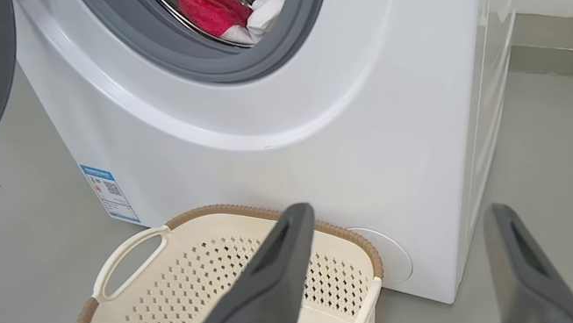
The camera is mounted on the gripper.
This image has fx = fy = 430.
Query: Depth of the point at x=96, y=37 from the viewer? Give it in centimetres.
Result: About 59.2 cm from the camera.
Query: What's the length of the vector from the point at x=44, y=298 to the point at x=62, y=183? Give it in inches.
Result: ~13.3 in
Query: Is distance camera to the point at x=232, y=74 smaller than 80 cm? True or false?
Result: true
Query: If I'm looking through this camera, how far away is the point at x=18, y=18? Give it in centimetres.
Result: I'd estimate 62.2 cm.
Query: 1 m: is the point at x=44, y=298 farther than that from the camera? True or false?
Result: false
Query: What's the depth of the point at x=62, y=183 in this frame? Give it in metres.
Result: The camera is 1.028 m from the point at x=62, y=183.
